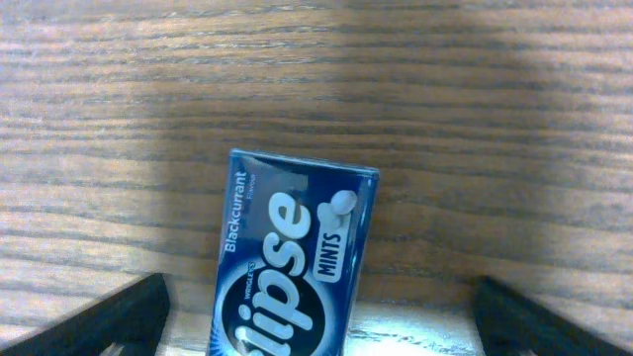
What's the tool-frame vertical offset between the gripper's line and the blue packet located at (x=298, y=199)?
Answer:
1.3 in up
